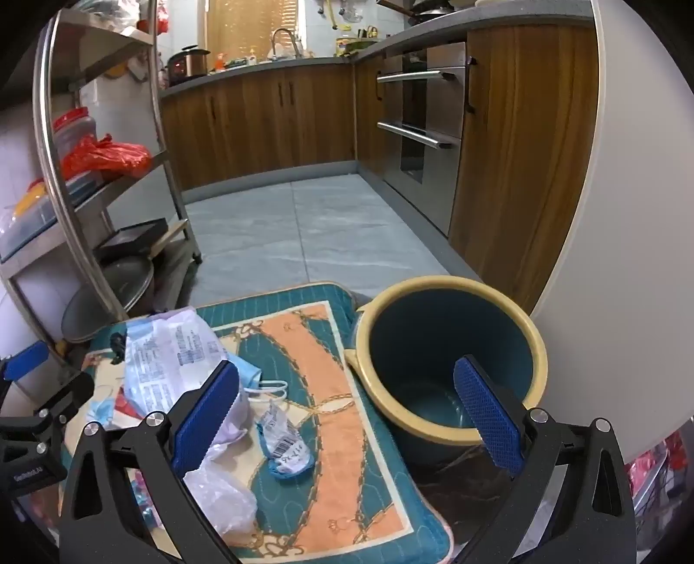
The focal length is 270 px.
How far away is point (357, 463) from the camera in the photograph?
225mm

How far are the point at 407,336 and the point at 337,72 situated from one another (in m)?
1.534

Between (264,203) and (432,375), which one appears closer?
(432,375)

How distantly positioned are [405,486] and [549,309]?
316 mm

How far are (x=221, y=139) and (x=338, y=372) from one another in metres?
1.561

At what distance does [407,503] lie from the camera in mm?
189

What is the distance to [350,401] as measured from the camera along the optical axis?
0.281 metres

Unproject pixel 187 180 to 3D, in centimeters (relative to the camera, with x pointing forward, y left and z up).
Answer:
(137.3, 101.3, 67.3)

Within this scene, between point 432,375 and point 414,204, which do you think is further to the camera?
point 414,204

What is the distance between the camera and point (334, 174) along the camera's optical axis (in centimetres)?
161.8

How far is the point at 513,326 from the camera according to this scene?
33.8cm

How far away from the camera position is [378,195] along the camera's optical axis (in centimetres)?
134.8

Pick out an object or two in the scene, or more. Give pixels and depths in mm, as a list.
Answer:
- bin (451, 347): 440 mm

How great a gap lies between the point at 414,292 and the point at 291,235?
0.763 meters

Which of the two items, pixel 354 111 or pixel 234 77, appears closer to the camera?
pixel 234 77

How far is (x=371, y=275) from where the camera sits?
0.836 metres

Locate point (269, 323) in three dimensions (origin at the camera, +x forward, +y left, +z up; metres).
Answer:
(0.377, 0.115, -0.053)

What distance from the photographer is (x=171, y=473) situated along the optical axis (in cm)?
4.0
